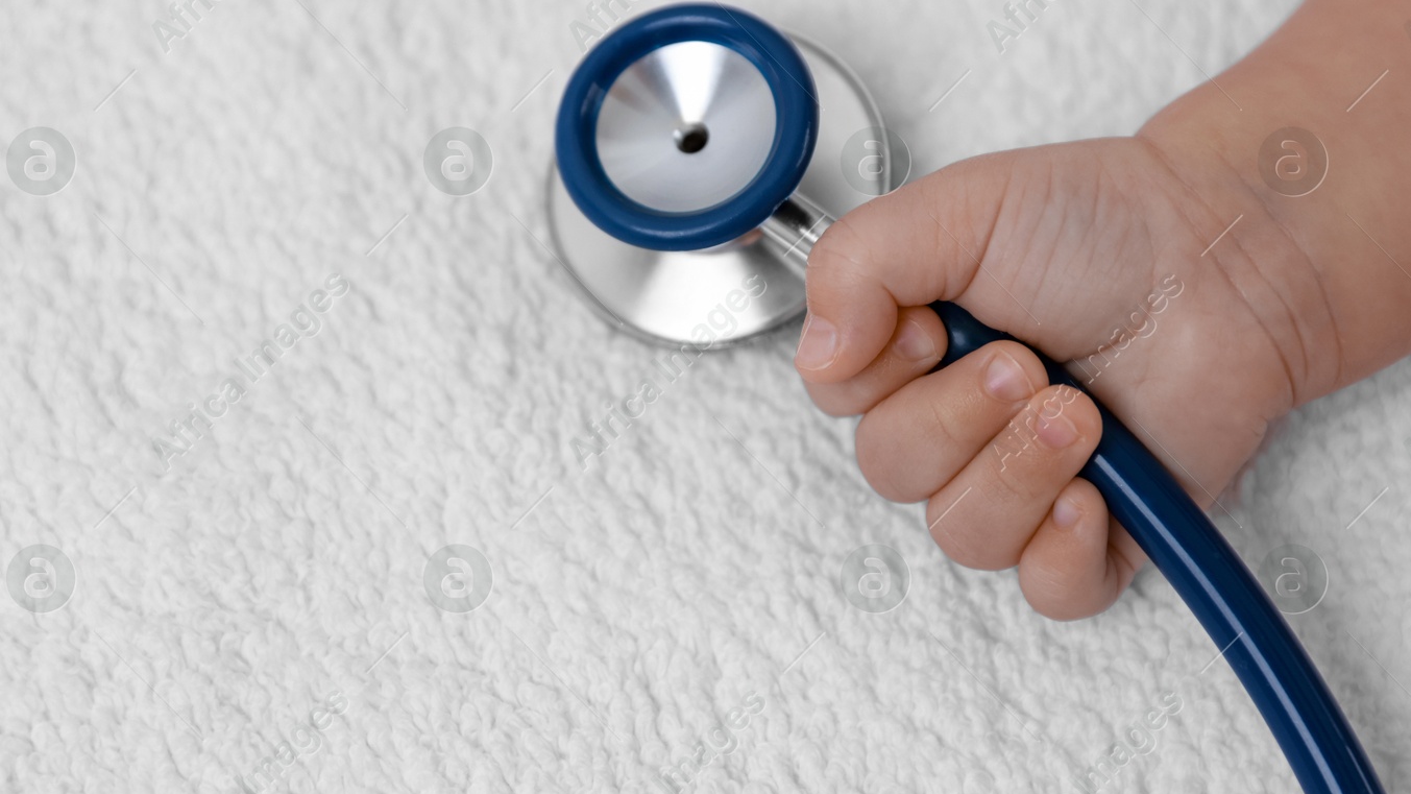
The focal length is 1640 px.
Seen from the camera, the stethoscope chest piece lies at a depth of 213 millimeters.
The surface at (x=866, y=273) has a depth from the camera of 204 millimeters.
The distance from the camera to the blue rubber rim comes out to 204 millimeters.
The surface at (x=1400, y=663) has a depth from the camera of 220 millimeters.
